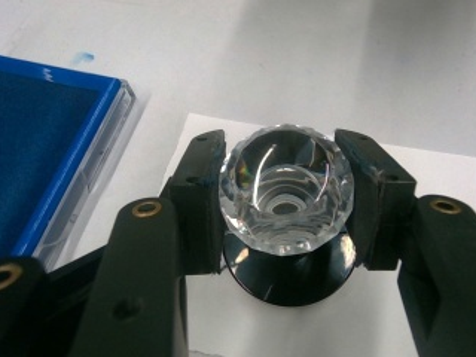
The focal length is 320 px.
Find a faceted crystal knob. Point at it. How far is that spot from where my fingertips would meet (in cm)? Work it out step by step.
Where the fingertips would meet: at (278, 164), depth ≈ 10.8 cm
Faceted crystal knob: at (286, 176), depth ≈ 8.8 cm
Ahead = object depth - fingertip depth = 8.8 - 10.8 = -2.0 cm
Right of the fingertips ≈ 0.1 cm
Down from the fingertips ≈ 0.4 cm
Distance = sqrt(ahead^2 + right^2 + down^2) = sqrt((-2.0)^2 + 0.1^2 + 0.4^2) = 2.0 cm
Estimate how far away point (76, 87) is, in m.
0.160
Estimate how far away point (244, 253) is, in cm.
10.9
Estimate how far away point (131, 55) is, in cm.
18.5
